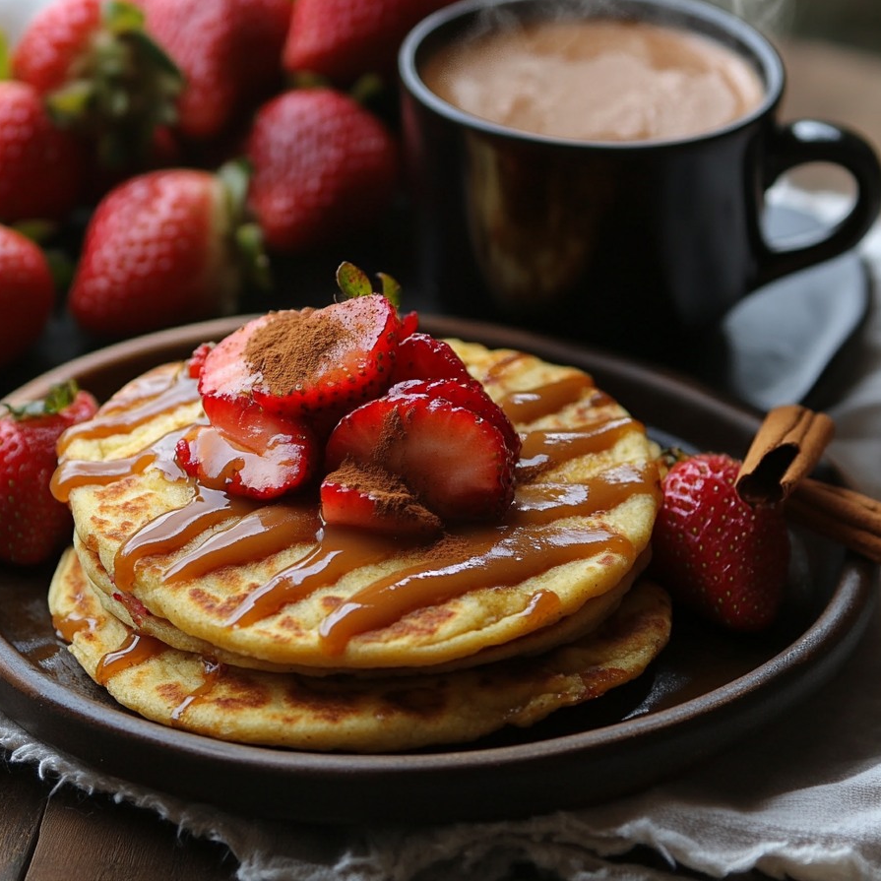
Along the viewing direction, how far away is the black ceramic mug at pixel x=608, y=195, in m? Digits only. 0.457
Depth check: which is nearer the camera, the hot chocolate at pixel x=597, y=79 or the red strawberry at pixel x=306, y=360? red strawberry
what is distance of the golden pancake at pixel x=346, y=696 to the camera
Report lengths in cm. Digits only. 36.0
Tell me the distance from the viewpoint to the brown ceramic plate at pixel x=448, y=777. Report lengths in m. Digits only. 0.338
